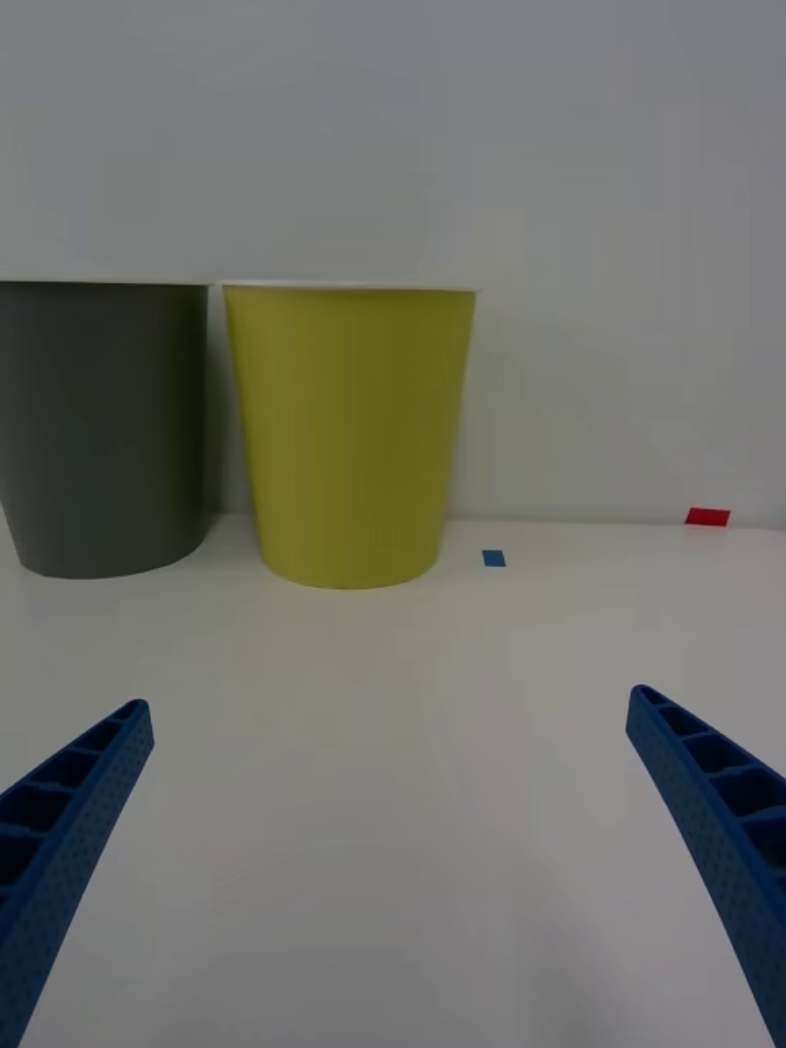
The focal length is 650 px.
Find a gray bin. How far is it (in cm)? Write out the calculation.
Location: (102, 428)
Endpoints: (112, 284), (112, 577)
Apparent size = 577 - 284 = 293 px
Real size: about 22.8 cm
Depth = focal length * real size / apparent size = 650 * 22.8 / 293 = 50.6 cm
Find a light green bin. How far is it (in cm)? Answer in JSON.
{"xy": [347, 434], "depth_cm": 45.9}
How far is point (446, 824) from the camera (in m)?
0.289
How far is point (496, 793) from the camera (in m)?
0.309
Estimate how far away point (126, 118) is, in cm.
54.5
